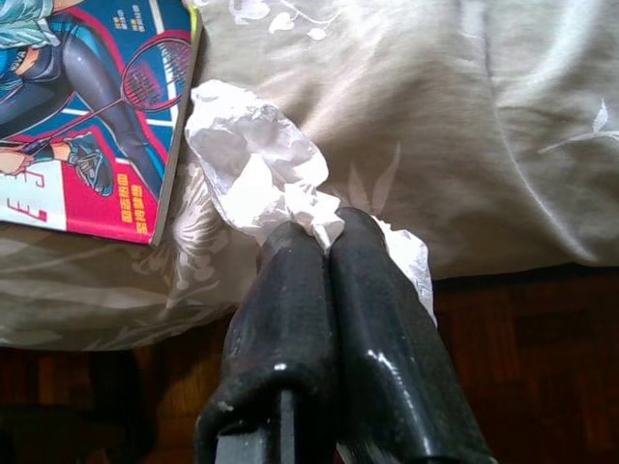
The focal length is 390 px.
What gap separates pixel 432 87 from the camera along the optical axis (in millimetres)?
204

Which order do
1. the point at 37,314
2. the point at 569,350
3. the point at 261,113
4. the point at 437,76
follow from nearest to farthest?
the point at 261,113 < the point at 437,76 < the point at 37,314 < the point at 569,350

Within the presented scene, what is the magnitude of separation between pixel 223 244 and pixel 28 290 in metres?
0.132

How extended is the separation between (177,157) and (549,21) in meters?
0.222

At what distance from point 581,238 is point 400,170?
0.139m

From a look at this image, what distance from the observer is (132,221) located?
206mm

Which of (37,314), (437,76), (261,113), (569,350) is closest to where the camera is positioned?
(261,113)

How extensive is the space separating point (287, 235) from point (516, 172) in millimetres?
200

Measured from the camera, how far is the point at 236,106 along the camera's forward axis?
103 millimetres

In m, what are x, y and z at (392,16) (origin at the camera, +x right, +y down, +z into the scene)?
(0.043, -0.112, 0.200)

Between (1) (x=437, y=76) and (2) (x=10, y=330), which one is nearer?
(1) (x=437, y=76)

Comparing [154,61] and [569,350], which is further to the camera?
[569,350]

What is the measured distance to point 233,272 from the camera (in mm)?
242

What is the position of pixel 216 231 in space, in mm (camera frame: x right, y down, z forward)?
(-54, 0, 222)

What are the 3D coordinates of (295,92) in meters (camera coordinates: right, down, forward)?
(-0.008, -0.078, 0.216)

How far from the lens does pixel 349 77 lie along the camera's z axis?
0.207 m

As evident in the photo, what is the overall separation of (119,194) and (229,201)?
0.433 feet

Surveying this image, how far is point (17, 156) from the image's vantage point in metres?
0.206

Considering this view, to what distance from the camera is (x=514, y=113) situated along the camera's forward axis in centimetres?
21.7

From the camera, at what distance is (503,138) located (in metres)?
0.218

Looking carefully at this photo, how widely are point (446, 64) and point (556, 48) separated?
0.073 meters

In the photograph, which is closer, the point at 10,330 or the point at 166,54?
the point at 166,54

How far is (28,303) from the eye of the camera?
0.819 feet
